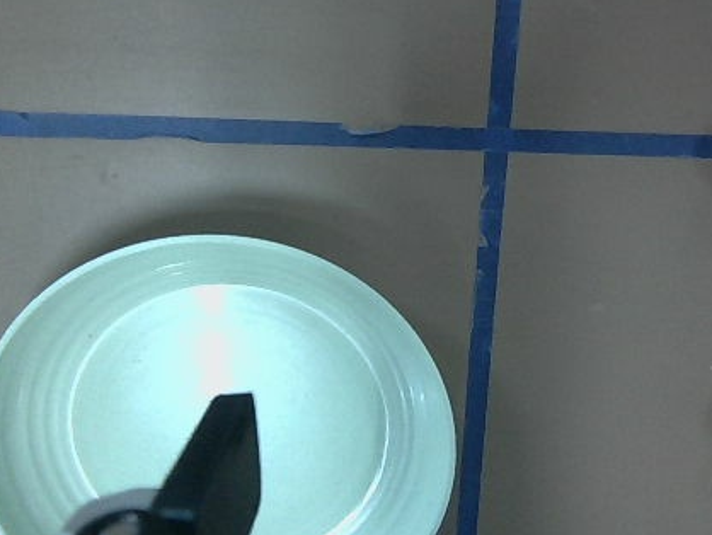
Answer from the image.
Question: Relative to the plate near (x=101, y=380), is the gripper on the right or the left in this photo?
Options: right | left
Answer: right

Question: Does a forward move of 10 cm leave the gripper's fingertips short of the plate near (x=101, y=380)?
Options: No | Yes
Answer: Yes

